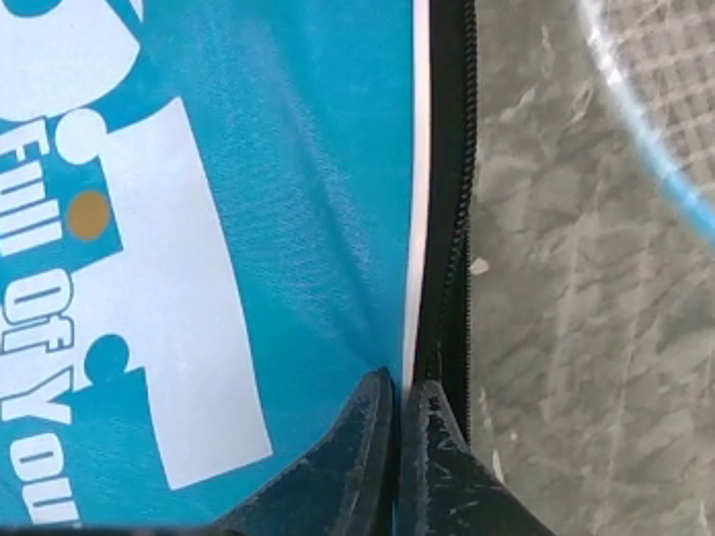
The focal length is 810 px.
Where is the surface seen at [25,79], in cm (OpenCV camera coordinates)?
(-8.4, -4.8, 21.6)

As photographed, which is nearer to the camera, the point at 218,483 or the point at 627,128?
the point at 218,483

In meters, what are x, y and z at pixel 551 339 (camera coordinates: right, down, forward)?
(0.070, 0.026, 0.286)

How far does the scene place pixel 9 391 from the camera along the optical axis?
21.3cm

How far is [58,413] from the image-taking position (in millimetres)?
209

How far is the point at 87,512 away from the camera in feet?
0.67

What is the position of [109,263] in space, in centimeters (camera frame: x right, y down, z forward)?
(-6.2, -0.1, 20.9)

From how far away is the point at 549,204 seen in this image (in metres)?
0.29

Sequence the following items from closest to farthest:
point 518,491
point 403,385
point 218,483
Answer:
1. point 403,385
2. point 218,483
3. point 518,491

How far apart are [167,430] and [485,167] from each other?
14.6 cm

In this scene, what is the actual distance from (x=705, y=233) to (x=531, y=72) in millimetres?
92

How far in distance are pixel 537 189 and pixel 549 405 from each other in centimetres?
7.8

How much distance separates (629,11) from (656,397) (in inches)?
5.82

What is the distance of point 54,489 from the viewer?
0.21 meters

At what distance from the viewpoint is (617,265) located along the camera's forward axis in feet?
0.96

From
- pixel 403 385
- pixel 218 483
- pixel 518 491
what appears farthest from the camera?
pixel 518 491

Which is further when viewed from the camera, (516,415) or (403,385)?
(516,415)

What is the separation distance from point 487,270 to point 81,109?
0.465 ft

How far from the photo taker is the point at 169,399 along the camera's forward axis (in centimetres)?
20.3

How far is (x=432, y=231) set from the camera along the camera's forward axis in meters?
0.15

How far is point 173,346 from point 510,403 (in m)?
0.13

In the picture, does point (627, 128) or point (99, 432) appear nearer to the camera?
point (99, 432)

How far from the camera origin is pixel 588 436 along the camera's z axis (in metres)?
0.28
